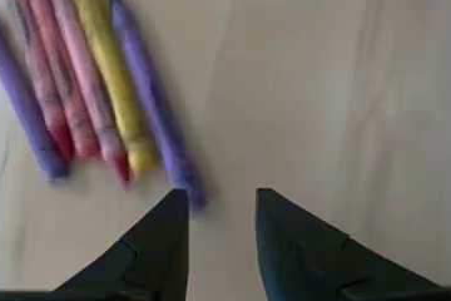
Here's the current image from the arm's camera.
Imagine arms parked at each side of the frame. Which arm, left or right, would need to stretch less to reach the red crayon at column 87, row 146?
left
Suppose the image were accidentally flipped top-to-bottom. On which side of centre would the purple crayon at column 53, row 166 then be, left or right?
left
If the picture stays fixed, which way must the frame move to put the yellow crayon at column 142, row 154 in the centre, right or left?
left
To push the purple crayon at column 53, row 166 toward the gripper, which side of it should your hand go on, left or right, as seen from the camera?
left
